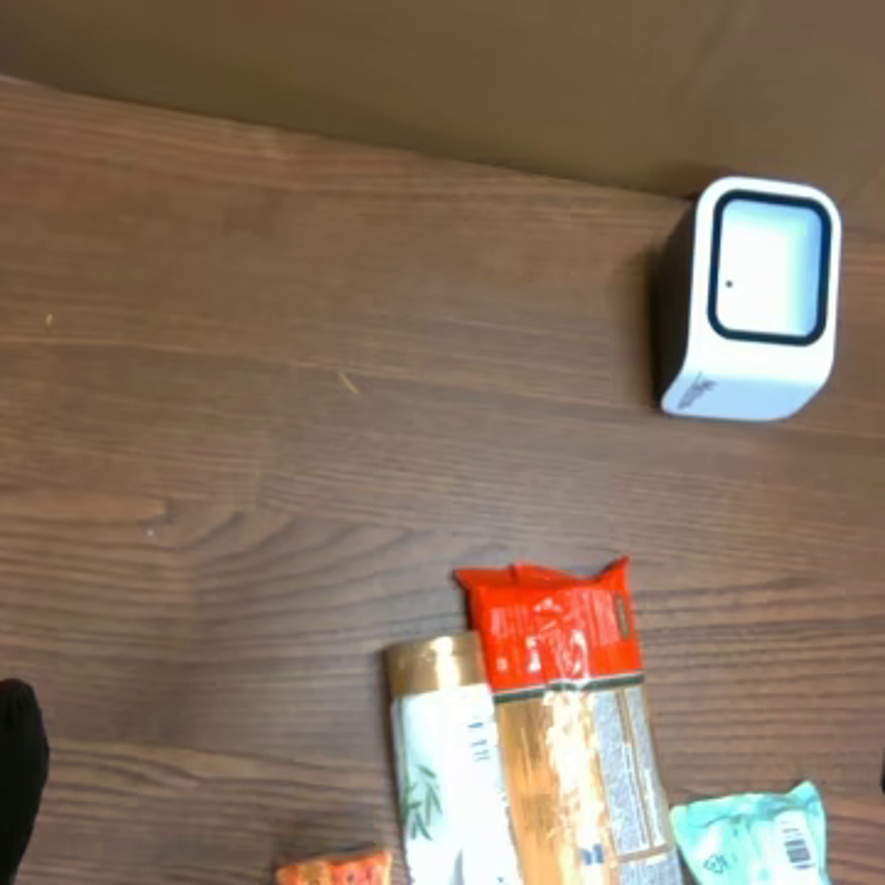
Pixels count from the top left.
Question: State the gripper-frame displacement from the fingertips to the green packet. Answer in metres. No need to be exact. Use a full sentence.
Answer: The gripper-frame move from the fingertips to the green packet is 0.15 metres right, 0.30 metres down and 0.21 metres forward.

